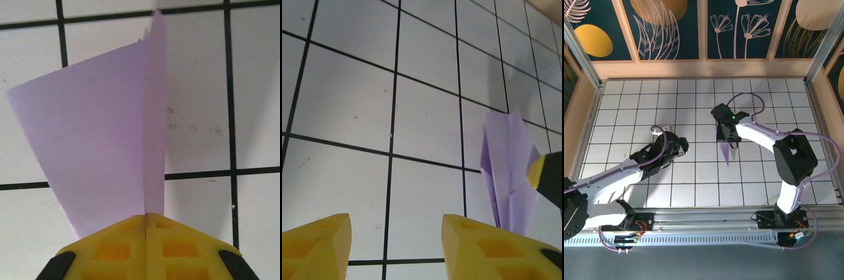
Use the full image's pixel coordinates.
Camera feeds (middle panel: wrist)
Input: What lateral offset separates the paper plane at (507, 169) from the gripper's fingertips (cm)? Positive means right.
Output: 15.8
Input: How far should I advance the hand so its fingertips are level with the paper plane at (507, 169) (cm)?
Output: 20.1
